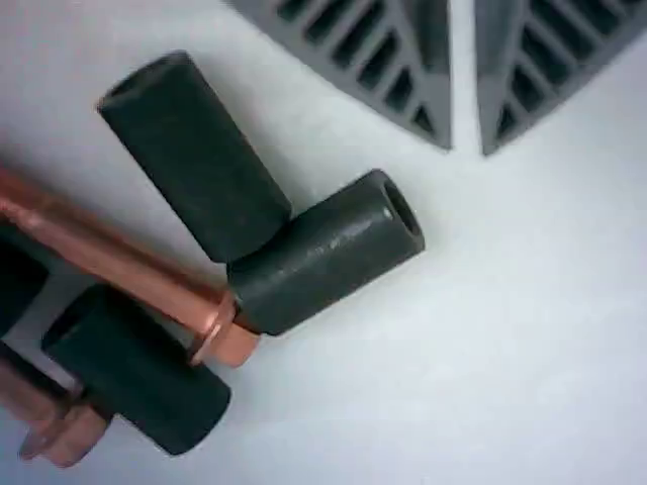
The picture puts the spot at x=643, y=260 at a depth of 17 cm.
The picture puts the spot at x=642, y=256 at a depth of 17 cm.
